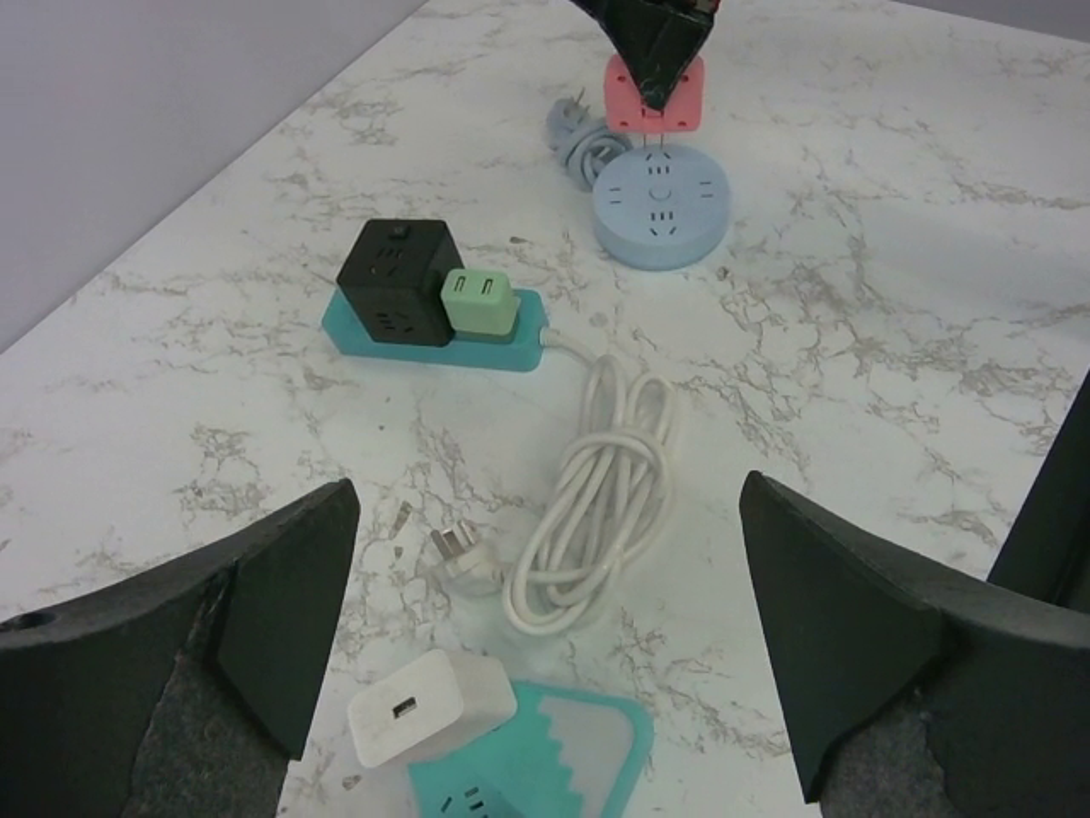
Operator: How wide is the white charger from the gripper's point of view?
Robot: 3.2 centimetres
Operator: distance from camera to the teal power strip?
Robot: 30.5 centimetres
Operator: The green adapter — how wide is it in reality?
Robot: 4.8 centimetres
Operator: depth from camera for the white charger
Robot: 27.8 centimetres
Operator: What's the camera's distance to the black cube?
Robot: 40.4 centimetres
